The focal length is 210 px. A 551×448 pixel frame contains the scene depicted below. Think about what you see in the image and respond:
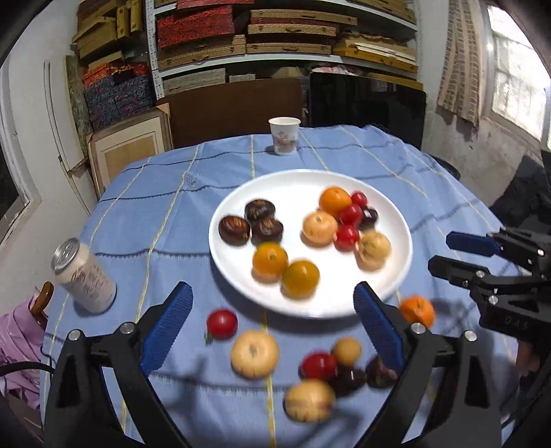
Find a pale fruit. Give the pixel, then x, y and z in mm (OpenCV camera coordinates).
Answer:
(373, 246), at (109, 21, 210)

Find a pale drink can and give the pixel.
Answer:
[84, 275]

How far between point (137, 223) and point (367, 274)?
1.201 ft

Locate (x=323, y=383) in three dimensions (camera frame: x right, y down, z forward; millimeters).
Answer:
(40, 124, 131)

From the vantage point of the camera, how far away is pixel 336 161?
1.498 feet

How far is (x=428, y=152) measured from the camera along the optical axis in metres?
1.347

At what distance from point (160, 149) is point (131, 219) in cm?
97.6

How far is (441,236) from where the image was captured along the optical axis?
26.4cm

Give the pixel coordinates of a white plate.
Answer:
(293, 187)

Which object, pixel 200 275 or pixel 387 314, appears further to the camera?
pixel 200 275

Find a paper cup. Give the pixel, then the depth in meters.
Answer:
(283, 136), 0.450 meters

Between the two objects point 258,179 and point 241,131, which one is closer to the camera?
point 258,179

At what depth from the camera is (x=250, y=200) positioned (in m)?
0.314

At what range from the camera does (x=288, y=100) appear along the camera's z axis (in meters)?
1.137

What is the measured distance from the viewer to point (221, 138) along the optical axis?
1.193 meters

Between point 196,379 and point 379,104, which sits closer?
point 196,379

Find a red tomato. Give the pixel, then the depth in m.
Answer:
(222, 324), 0.177 m

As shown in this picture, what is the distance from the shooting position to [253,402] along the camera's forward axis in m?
0.138

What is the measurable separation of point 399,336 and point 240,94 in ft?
4.357

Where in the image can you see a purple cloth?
(17,340)

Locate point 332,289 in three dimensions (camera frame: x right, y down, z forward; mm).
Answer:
(64, 67, 213)

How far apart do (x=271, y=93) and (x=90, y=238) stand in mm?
1204

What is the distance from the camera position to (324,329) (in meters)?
0.189
